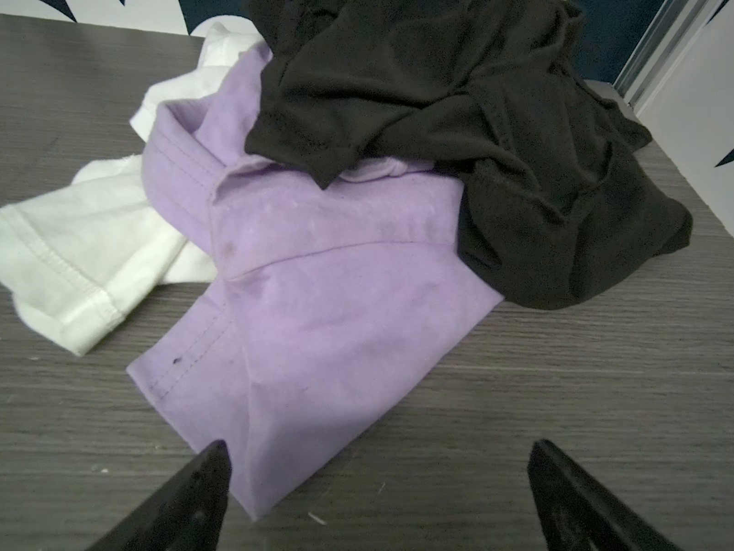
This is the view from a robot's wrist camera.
(1) After mirroring the image left-to-right, is the white garment at pixel [80, 249] on the left or right side?
Solution: right
(2) Would lifting the black fabric garment at pixel [532, 167] straight up in the picture leave it on the left side of the image?
Solution: no
